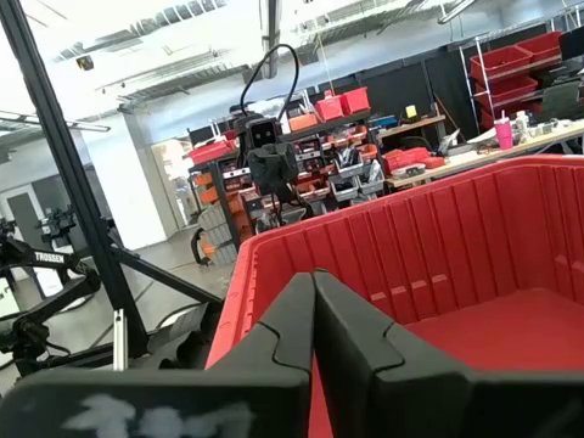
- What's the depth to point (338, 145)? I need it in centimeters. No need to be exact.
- It's about 232 cm away.
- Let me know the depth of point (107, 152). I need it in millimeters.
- I'd estimate 5142 mm.
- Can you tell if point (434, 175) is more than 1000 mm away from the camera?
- Yes.
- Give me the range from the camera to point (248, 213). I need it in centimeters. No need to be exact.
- Around 261 cm.
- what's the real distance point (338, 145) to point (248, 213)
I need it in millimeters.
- Just about 742 mm.
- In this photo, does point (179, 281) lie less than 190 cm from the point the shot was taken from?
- Yes.
